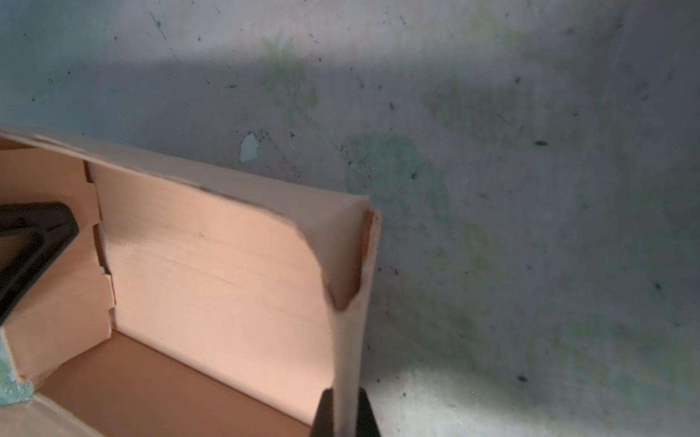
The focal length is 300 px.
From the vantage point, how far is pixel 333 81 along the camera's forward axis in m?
0.115

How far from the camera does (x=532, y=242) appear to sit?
97mm

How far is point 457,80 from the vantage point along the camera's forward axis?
101 millimetres

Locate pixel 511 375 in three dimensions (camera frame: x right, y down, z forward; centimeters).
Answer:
(5.4, 4.9, 10.1)

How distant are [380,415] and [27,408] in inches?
6.24

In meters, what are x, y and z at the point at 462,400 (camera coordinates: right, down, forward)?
(0.040, 0.061, 0.107)

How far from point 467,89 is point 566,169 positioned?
0.037m

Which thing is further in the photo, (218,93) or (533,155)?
(218,93)

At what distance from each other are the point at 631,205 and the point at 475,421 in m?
0.081

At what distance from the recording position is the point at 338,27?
0.113 m

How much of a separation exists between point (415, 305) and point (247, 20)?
0.410 feet

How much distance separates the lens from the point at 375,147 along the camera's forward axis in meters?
0.112

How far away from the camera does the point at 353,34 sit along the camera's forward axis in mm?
111

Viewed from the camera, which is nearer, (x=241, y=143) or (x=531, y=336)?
(x=531, y=336)

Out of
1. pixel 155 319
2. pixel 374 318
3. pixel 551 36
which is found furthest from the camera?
pixel 155 319

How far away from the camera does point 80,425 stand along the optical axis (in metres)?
0.126

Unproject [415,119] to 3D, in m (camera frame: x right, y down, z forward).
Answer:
(0.022, -0.031, 0.106)

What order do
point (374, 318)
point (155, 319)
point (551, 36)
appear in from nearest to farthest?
point (551, 36)
point (374, 318)
point (155, 319)

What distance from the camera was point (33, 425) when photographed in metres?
0.127

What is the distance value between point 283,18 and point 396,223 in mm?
86

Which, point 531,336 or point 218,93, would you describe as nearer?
point 531,336

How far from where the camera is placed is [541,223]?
96mm
